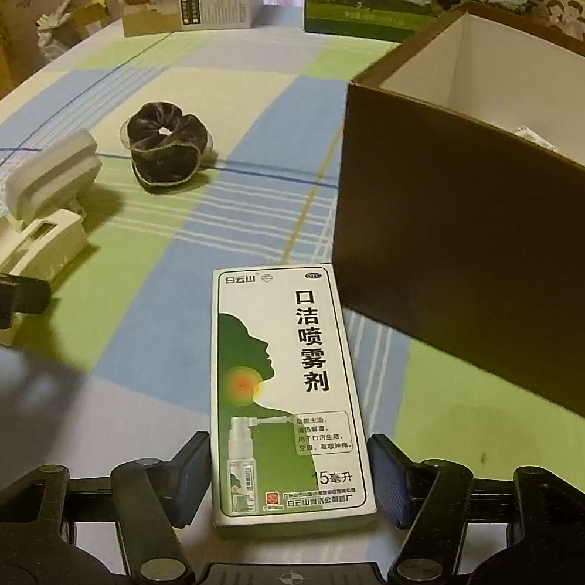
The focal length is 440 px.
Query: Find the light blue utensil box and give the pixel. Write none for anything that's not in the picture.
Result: none
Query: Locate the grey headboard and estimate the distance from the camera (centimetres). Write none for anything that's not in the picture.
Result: none
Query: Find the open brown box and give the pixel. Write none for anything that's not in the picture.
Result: (526, 260)
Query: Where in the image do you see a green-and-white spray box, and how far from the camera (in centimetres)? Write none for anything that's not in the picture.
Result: (285, 390), 15 cm
